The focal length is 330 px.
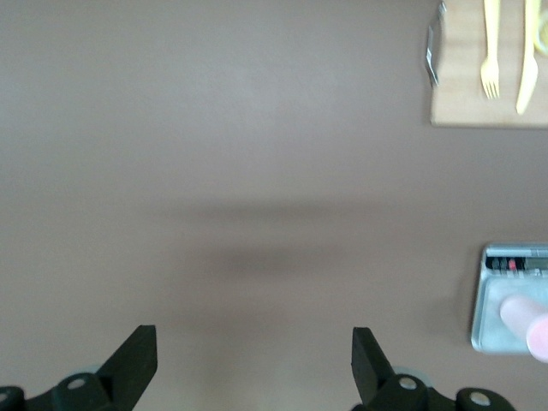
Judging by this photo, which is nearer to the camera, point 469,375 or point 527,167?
point 527,167

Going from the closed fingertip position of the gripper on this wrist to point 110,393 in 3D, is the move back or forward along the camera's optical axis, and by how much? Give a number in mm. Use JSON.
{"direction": "back", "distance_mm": 52}

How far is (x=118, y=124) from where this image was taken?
52.8 centimetres

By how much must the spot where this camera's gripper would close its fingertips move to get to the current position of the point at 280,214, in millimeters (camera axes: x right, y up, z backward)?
(17, 53, -400)

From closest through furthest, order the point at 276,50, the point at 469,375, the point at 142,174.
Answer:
1. the point at 276,50
2. the point at 142,174
3. the point at 469,375

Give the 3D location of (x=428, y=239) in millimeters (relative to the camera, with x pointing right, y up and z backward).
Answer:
(266, -53, -579)

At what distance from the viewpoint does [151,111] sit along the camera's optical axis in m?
0.525

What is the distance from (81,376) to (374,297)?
55.8 centimetres

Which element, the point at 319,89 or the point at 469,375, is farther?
the point at 469,375

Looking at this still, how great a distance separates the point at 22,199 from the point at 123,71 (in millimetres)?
276

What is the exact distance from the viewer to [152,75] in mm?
514

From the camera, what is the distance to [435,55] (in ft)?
1.695

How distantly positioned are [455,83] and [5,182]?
75.1 cm

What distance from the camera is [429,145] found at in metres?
0.545

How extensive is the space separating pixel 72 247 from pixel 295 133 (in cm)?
42.9

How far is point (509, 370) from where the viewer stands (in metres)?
0.638

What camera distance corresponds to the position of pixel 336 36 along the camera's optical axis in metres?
0.507

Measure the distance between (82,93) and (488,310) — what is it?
0.770 metres

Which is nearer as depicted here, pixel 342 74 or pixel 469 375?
pixel 342 74

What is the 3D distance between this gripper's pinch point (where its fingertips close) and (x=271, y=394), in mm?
559

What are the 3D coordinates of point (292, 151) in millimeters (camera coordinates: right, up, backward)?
(26, 93, -543)

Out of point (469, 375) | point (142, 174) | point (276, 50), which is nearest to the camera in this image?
point (276, 50)

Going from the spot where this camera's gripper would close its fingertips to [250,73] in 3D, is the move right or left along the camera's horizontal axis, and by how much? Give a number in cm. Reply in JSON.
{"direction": "left", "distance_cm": 3.1}

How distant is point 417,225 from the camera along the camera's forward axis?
573 mm

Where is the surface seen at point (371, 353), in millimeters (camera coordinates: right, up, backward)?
(36, -54, -124)

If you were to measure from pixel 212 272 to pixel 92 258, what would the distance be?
8.25 inches

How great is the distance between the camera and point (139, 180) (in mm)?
547
